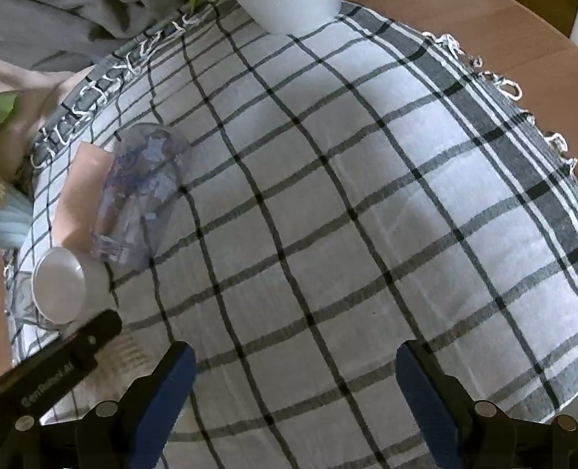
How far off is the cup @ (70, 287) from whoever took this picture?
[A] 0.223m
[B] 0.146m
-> A
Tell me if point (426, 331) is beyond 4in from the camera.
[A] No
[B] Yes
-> B
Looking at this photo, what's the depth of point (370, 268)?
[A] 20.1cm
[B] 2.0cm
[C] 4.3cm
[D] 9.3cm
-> A
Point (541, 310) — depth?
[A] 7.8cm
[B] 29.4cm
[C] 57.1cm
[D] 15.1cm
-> D
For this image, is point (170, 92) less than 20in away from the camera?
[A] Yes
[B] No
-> A
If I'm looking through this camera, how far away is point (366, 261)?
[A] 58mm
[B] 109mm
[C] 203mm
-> C
